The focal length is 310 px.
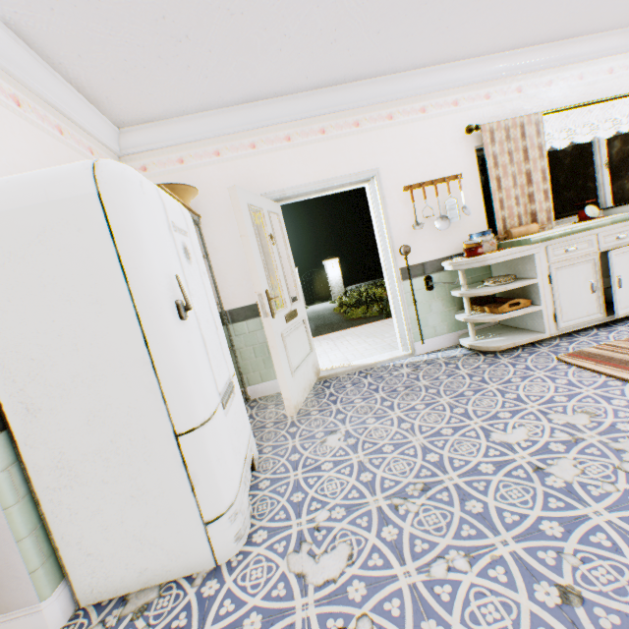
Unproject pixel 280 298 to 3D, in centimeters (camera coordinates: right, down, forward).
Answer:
(-35, -17, 324)

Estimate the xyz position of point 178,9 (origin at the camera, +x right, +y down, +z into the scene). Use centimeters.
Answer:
(-90, -202, 209)

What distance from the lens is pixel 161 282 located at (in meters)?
1.48

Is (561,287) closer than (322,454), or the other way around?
(322,454)

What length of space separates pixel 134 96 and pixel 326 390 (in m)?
3.38

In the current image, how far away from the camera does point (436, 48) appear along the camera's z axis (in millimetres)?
3186

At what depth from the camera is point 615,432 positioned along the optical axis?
6.02 feet

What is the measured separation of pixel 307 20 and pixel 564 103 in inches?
134

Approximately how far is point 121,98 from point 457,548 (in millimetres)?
4032

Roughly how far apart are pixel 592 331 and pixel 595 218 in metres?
1.39

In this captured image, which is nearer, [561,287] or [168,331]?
[168,331]

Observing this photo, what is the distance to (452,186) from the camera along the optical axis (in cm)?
379

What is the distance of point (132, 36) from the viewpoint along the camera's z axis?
2.21 m

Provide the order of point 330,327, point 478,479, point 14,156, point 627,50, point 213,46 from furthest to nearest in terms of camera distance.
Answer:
point 330,327, point 627,50, point 213,46, point 14,156, point 478,479

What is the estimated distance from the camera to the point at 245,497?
1841 mm

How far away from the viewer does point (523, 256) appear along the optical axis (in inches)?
126

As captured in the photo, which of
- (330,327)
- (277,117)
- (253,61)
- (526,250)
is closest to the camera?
(253,61)

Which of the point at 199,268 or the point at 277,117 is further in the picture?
the point at 277,117

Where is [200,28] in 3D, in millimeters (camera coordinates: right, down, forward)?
(-823, -2071, 2281)

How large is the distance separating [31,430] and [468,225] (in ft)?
14.2

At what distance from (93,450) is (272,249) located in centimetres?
222

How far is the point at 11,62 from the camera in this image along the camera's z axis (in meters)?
2.00

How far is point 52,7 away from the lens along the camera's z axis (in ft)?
6.17
